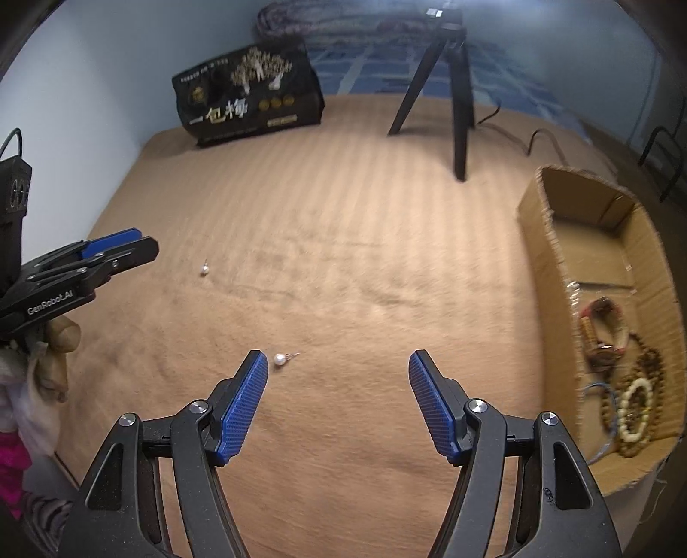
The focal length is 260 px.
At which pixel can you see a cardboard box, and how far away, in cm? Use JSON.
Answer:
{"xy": [554, 300], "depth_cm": 13.6}

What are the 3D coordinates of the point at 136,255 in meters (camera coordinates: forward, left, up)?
(0.145, 0.141, 0.021)

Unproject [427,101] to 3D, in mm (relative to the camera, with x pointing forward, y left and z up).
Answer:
(338, -147, 301)

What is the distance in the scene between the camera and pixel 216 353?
0.666 ft

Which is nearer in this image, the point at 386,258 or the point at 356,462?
the point at 356,462

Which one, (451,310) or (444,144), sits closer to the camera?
(451,310)

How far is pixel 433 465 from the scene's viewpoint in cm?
14.0

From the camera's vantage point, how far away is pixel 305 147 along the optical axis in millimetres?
318

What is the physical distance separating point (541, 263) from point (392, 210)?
0.144 metres

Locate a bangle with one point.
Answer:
(603, 326)

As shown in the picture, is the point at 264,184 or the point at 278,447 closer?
the point at 278,447

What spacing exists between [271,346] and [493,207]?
0.810 ft

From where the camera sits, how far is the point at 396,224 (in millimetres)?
233

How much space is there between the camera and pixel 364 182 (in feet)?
0.875

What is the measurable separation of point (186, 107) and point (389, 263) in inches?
16.16

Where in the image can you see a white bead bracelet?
(636,412)

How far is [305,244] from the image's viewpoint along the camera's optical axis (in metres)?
0.239

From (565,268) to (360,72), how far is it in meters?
0.593

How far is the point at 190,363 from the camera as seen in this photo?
202 millimetres

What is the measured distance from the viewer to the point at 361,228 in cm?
23.7
